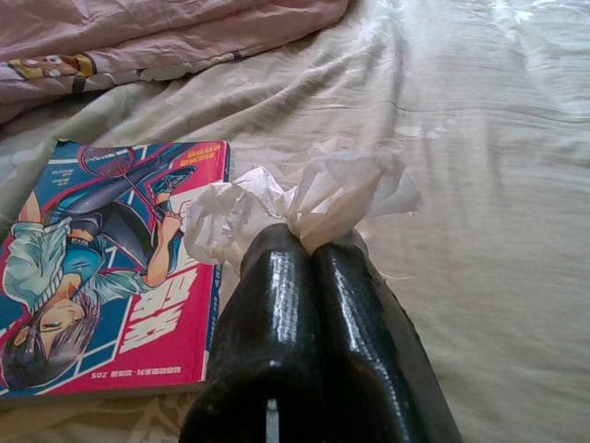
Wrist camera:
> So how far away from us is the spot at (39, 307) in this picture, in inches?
9.1
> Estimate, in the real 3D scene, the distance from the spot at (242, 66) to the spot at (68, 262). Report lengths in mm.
315
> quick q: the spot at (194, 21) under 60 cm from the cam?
yes
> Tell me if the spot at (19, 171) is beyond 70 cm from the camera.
no
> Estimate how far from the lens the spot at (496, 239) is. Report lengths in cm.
28.0
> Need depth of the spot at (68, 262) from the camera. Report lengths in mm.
254
